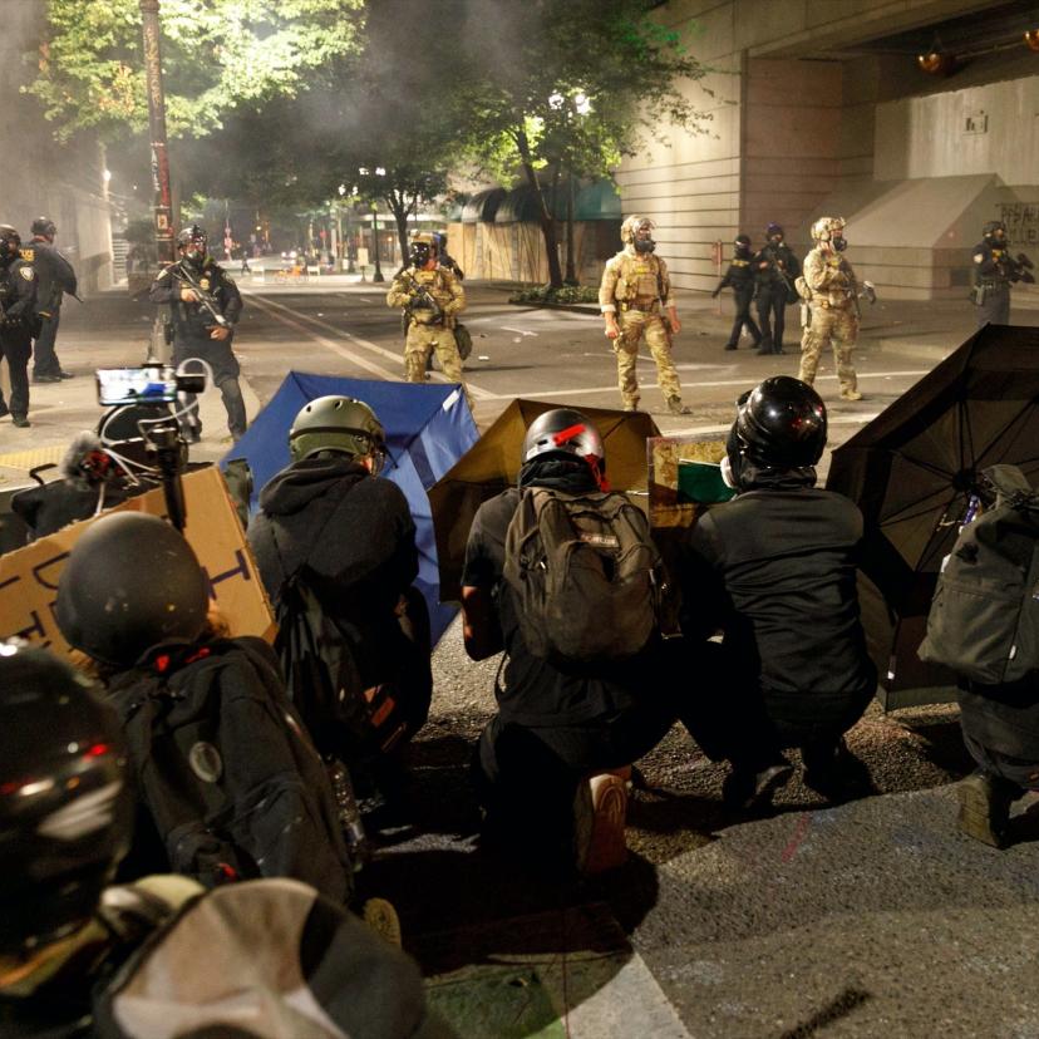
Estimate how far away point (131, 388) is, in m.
4.039
